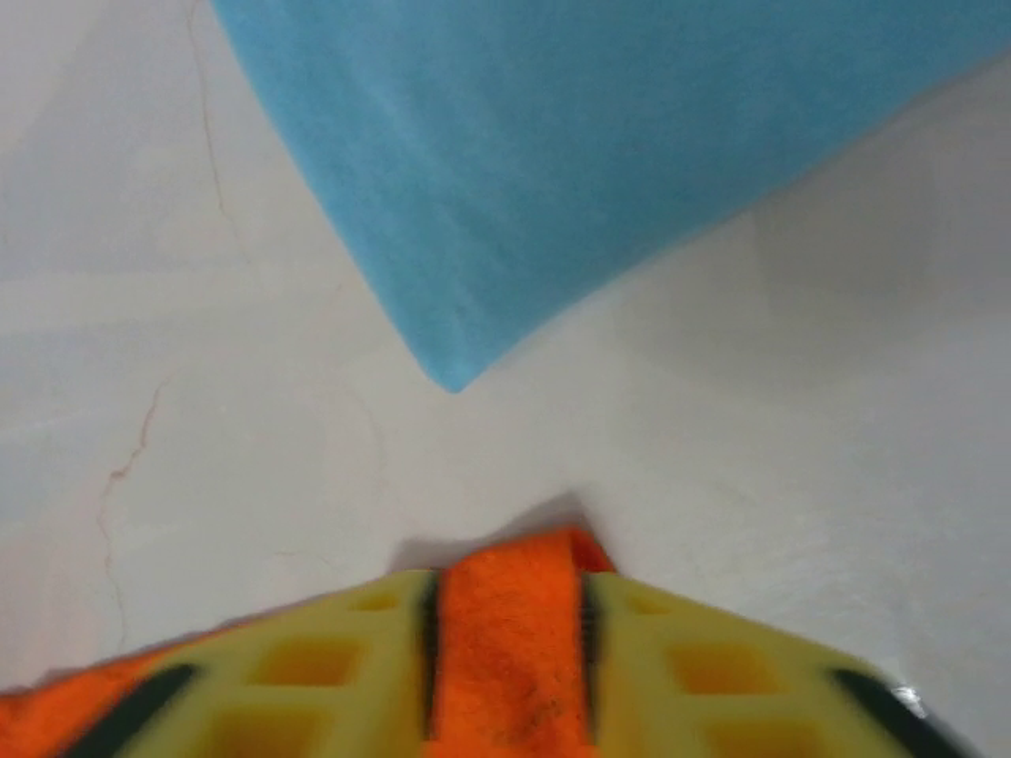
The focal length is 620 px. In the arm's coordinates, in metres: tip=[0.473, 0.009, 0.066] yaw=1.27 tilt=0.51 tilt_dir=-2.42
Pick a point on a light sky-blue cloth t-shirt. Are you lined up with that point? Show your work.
Light sky-blue cloth t-shirt: pixel (632, 142)
Where the gripper would land: (606, 488)
Error right in the image ≈ 0.005 m
Error up in the image ≈ 0.071 m
Image right, in the arm's axes = (cos(yaw), sin(yaw)) = (cos(1.27), sin(1.27)) = (0.296, 0.955)
Image up, in the arm's axes = (-sin(yaw), cos(yaw)) = (-0.955, 0.296)
Move = error right * image right + error up * image up = 0.005 * (0.296, 0.955) + 0.071 * (-0.955, 0.296) = (-0.066, 0.026) m
Target = tip + move = (0.473, 0.009) + (-0.066, 0.026) = (0.407, 0.035) m
Length of the move = sqrt((-0.066)^2 + 0.026^2) = 0.071 m
Lined up (within 0.02 m)? 0.071 >= 0.02, so no
